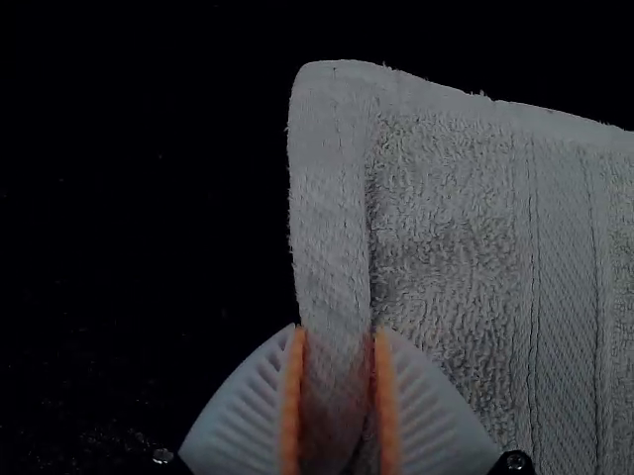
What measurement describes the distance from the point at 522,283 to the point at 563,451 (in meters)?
0.054

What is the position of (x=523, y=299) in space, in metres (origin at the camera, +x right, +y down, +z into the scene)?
(0.053, 0.016, 0.154)

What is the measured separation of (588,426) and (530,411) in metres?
0.022

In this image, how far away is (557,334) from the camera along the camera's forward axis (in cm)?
15.2

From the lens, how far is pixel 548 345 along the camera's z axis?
15.1 centimetres

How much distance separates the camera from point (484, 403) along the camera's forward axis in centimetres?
14.5

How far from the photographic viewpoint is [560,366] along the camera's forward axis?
15.0cm

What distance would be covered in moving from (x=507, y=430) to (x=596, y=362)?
0.036m

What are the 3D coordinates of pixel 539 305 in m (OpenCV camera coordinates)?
(0.058, 0.017, 0.154)

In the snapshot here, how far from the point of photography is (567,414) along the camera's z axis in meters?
0.146

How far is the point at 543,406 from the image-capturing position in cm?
14.7

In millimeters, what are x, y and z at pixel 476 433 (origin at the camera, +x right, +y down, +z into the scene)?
(26, 37, 101)

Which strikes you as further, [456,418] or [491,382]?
[491,382]

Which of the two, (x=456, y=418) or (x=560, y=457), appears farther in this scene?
(x=560, y=457)

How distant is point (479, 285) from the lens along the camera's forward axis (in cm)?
15.4

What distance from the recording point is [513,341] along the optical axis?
151mm

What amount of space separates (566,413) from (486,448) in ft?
0.206

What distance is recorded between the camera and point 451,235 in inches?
6.14

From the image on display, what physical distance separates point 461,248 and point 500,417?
0.167 ft

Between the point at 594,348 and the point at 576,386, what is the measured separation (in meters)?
0.013

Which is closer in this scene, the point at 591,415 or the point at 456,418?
the point at 456,418
